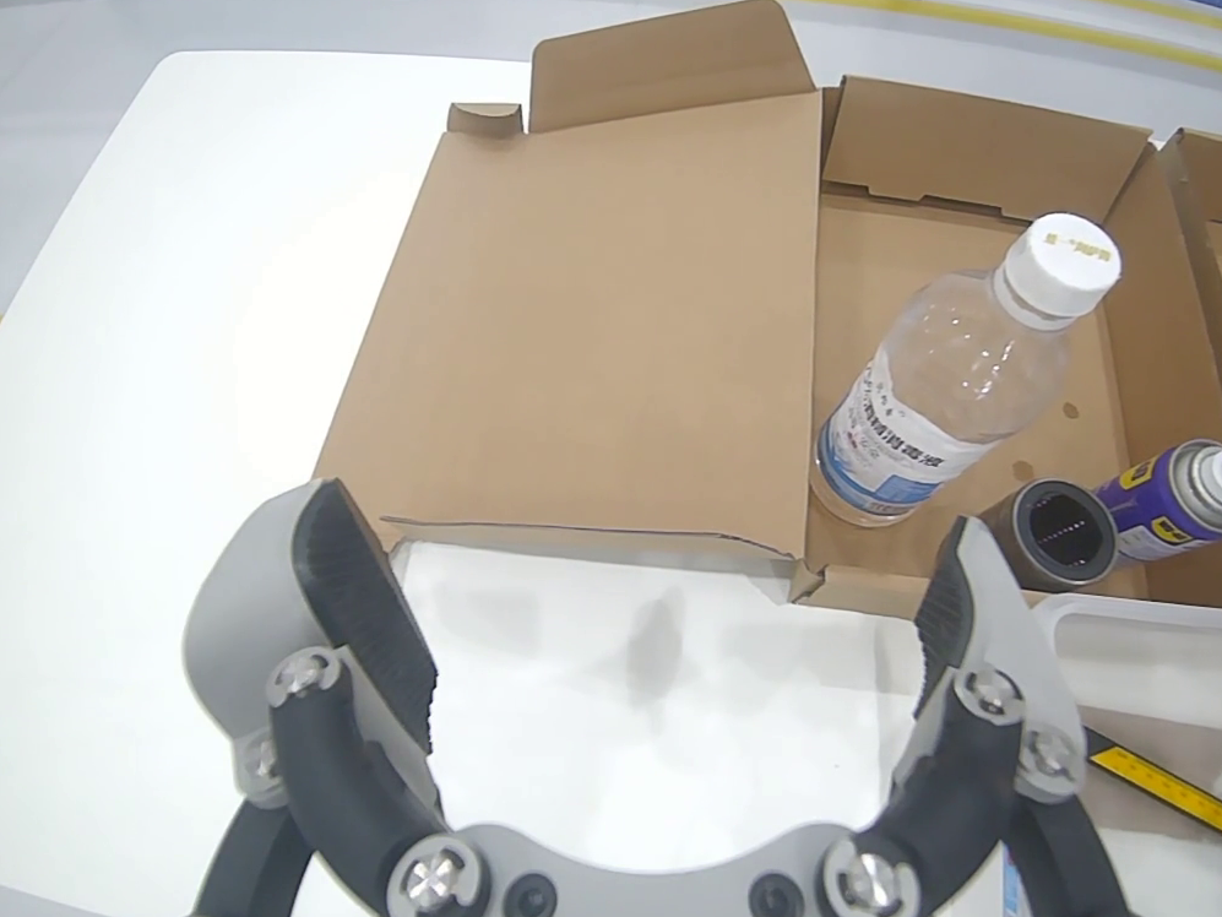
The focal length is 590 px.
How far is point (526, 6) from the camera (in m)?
1.74
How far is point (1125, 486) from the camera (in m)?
0.27
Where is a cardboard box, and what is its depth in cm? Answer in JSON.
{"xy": [629, 307], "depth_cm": 33.2}
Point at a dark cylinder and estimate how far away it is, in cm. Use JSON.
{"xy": [1053, 531], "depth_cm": 27.2}
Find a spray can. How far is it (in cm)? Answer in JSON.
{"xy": [1195, 495], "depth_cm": 23.5}
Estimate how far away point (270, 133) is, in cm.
43.2
